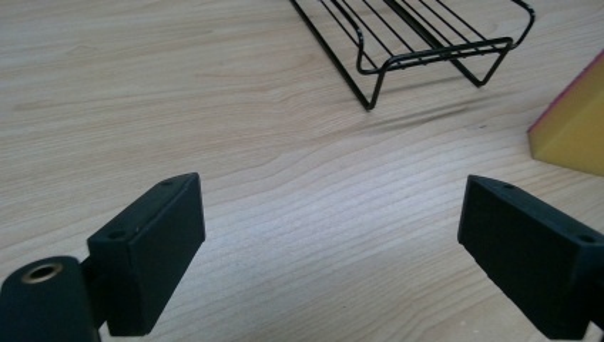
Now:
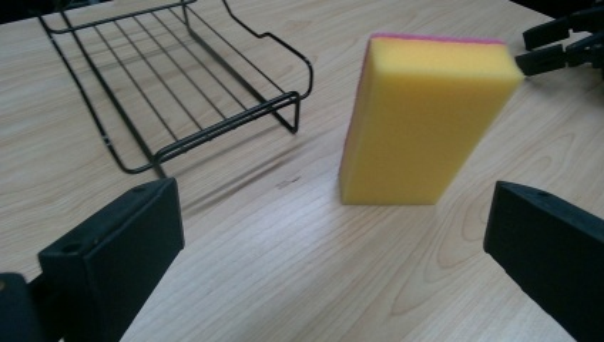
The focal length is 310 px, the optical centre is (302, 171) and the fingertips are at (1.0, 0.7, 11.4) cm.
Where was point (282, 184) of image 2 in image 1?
[470, 127]
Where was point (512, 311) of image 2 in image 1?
out of view
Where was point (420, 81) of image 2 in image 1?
out of view
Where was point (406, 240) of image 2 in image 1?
out of view
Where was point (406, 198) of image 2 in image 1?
out of view
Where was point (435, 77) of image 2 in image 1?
out of view
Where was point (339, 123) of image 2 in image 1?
[525, 88]
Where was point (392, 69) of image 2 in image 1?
out of view
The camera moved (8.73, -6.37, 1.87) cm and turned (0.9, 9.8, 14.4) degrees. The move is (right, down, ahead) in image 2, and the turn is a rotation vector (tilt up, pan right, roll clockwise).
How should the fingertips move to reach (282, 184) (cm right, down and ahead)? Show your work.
Match in image 1: (470, 127)
Lens distortion: small
Corrected for the turn = (470, 127) rotated by (-0.9, -9.8, -14.4) degrees = (393, 104)
Parallax in x = 393 - 282 = 111 px
Pixels from centre = 393 - 302 = 91 px
Depth = (focal length * move right - pixels from centre * move ahead) / parallax = (310 * 8.73 - 91 * 1.87) / 111 = (2706.3 - 170.17) / 111 = 2536.13 / 111 = 22.8 cm
Right of the camera = (x - centre x) * depth / focal length = (282 - 302) * 22.8 / 310 = -1.5 cm
Down from the camera = (y - centre y) * depth / focal length = (184 - 171) * 22.8 / 310 = 1.0 cm
Offset = (right, down, depth) - fingertips = (-1.5, 1.0, 22.8) - (1.0, 0.7, 11.4) = (-2.5, 0.3, 11.4) cm
Between the fingers? no
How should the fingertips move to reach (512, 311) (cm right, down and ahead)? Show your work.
Match in image 1: out of view, so can't triangulate
Depth: about 18.1 cm
Right of the camera: about 12.4 cm
Down from the camera: about 8.3 cm
Offset = (right, down, depth) - fingertips = (12.4, 8.3, 18.1) - (1.0, 0.7, 11.4) = (11.4, 7.6, 6.7) cm
Between the fingers? no
